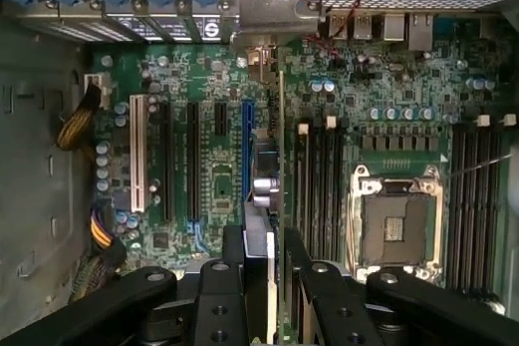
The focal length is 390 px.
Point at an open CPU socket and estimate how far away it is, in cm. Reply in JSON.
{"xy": [401, 217], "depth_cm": 30.4}
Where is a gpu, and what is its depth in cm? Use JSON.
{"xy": [269, 172], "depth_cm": 14.6}
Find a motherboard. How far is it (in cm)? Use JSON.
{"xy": [382, 93], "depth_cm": 29.8}
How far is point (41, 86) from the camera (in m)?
0.23
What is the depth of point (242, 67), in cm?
29.4
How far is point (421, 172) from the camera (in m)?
0.30
